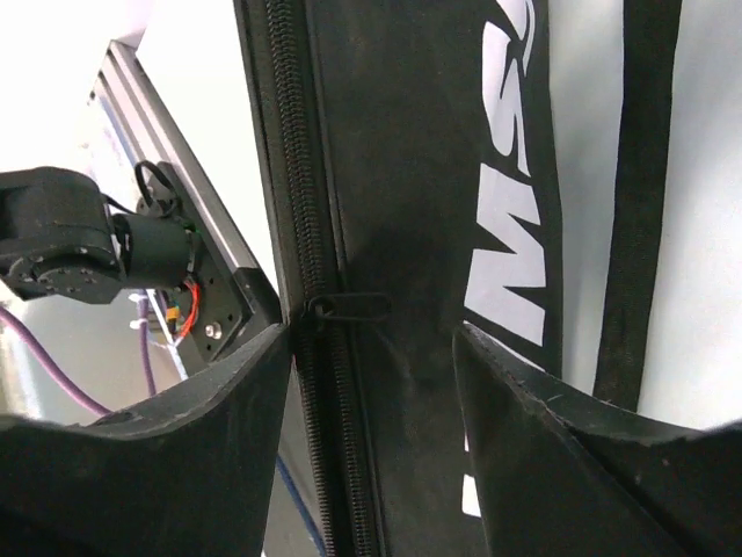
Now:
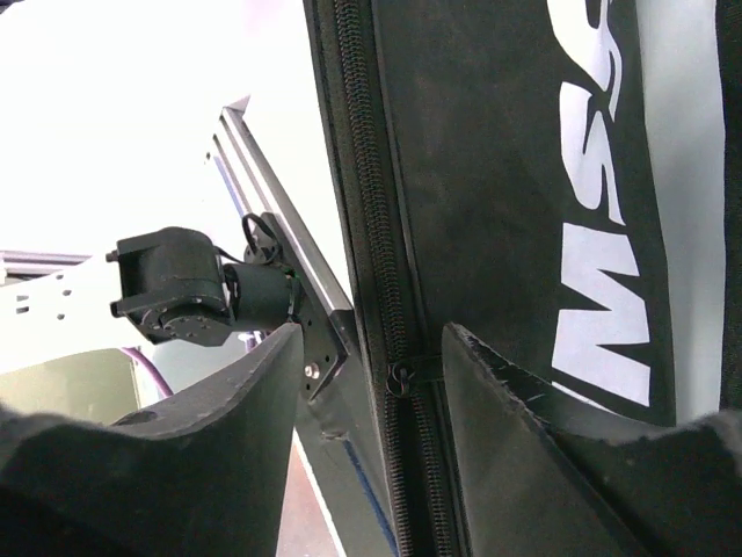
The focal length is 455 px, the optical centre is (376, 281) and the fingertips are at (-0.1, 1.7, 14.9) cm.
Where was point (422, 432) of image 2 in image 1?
[337, 374]
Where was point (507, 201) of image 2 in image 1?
[429, 136]
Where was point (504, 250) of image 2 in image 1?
[425, 184]
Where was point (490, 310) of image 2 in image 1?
[409, 245]
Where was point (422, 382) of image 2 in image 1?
[339, 320]
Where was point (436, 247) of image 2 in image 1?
[358, 181]
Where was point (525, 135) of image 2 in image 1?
[450, 69]
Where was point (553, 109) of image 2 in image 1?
[477, 45]
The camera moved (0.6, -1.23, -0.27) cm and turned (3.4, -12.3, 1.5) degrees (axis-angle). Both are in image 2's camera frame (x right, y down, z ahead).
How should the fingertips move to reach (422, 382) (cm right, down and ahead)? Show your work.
Match in image 1: (339, 320)
Lens distortion: small
Without the rotation = (339, 320) rotated by (-3.4, 12.3, -1.5) degrees = (439, 347)
Parallax in y = 347 - 382 = -35 px
Pixels from centre = 347 - 281 = 66 px
Depth = (focal length * move down - pixels from centre * move ahead) / parallax = (455 * (-1.23) - 66 * (-0.27)) / (-35) = (-559.65 - (-17.82)) / (-35) = -541.83 / (-35) = 15.5 cm
Right of the camera = (x - centre x) * depth / focal length = (422 - 376) * 15.5 / 455 = 1.6 cm
Down from the camera = (y - centre y) * depth / focal length = (382 - 281) * 15.5 / 455 = 3.4 cm
From the fingertips = (right, down, depth) - fingertips = (1.6, 3.4, 15.5) - (-0.1, 1.7, 14.9) = (1.7, 1.7, 0.6) cm
Is that point where the fingertips would close? maybe
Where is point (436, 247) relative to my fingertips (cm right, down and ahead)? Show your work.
Match in image 1: (358, 181)
Lens distortion: small
Without the rotation = (358, 181) rotated by (-3.4, 12.3, -1.5) degrees = (454, 207)
Parallax in y = 207 - 247 = -40 px
Pixels from centre = 207 - 281 = -74 px
Depth = (focal length * move down - pixels from centre * move ahead) / parallax = (455 * (-1.23) - (-74) * (-0.27)) / (-40) = (-559.65 - 19.98) / (-40) = -579.63 / (-40) = 14.5 cm
Right of the camera = (x - centre x) * depth / focal length = (436 - 376) * 14.5 / 455 = 1.9 cm
Down from the camera = (y - centre y) * depth / focal length = (247 - 281) * 14.5 / 455 = -1.1 cm
From the fingertips = (right, down, depth) - fingertips = (1.9, -1.1, 14.5) - (-0.1, 1.7, 14.9) = (2.0, -2.8, -0.4) cm
Is that point where the fingertips would close? no
